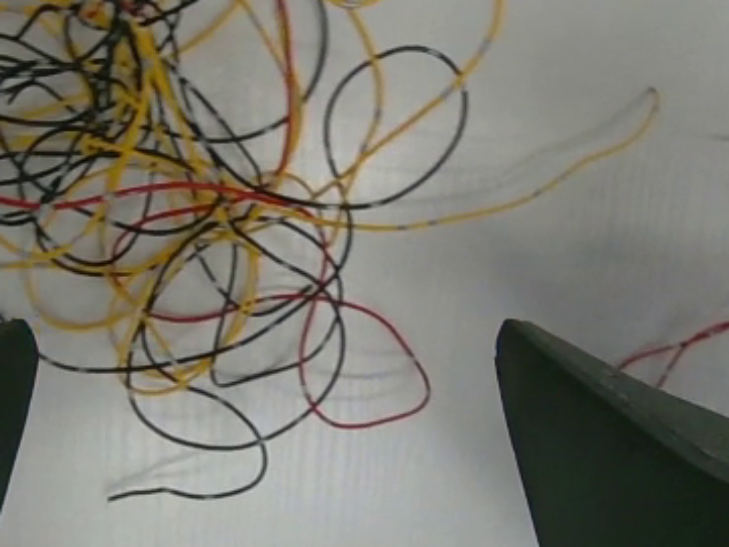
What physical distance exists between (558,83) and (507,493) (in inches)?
5.91

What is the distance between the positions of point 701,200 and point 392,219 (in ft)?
0.411

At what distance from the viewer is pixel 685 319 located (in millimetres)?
320

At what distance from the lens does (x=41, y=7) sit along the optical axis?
8.64 inches

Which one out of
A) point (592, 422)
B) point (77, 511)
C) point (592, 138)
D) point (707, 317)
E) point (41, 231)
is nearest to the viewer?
point (592, 422)

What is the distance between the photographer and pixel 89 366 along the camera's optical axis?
24.2cm

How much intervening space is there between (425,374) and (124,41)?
154mm

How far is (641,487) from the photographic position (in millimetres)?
98

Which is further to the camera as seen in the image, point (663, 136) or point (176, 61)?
point (663, 136)

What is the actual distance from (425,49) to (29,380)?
0.577 ft

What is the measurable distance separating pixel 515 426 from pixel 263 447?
0.130m

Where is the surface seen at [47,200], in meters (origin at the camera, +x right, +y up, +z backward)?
(-0.095, 0.022, -0.227)

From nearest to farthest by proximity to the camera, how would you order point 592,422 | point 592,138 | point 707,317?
point 592,422, point 592,138, point 707,317

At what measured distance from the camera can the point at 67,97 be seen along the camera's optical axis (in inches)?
8.90

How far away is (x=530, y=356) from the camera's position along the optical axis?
138 millimetres

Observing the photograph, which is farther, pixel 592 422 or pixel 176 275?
pixel 176 275

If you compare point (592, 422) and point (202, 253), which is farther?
point (202, 253)

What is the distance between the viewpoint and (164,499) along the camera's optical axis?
0.846 ft

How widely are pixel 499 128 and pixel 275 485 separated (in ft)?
0.475

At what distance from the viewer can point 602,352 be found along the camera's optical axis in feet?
1.014

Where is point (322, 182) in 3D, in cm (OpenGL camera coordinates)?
(-1.4, 3.0, -26.0)

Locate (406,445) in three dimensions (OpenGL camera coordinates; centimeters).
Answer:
(1.4, -6.1, -28.6)

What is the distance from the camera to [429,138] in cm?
27.1
